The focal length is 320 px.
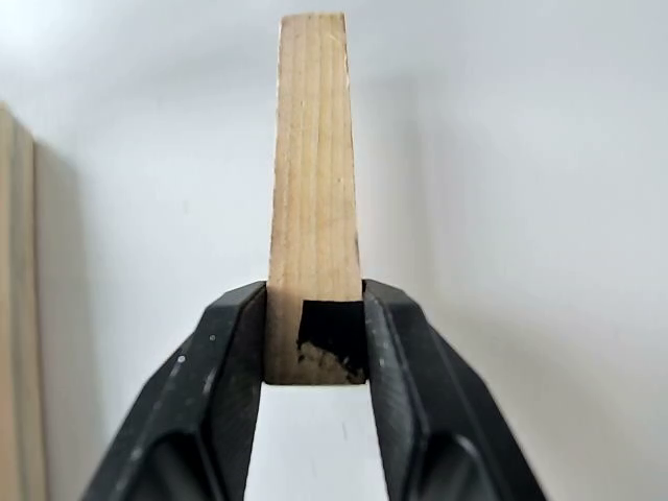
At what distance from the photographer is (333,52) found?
122 mm

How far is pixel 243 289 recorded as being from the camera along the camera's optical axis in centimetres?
8.8

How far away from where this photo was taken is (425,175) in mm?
149

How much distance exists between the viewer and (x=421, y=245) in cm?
14.1

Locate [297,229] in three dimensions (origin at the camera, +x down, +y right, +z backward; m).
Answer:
(-0.012, -0.008, -0.096)

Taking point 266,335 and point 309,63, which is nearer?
point 266,335

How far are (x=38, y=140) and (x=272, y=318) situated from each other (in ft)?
0.62

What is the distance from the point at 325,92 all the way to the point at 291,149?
0.091 ft

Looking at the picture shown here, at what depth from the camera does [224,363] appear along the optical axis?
61 millimetres

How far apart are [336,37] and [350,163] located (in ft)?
0.19

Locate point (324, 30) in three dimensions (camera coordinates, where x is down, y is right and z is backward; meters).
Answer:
(-0.094, 0.000, -0.124)

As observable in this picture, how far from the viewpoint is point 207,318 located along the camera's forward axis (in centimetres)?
7.2

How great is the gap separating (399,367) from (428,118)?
0.14 m

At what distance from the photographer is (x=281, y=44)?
12.4cm

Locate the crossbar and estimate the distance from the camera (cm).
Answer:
(312, 157), 10.6 cm

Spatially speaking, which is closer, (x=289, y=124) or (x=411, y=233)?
(x=289, y=124)

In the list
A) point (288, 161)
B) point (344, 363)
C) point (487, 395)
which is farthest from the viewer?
point (288, 161)

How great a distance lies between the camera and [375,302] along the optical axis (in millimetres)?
79
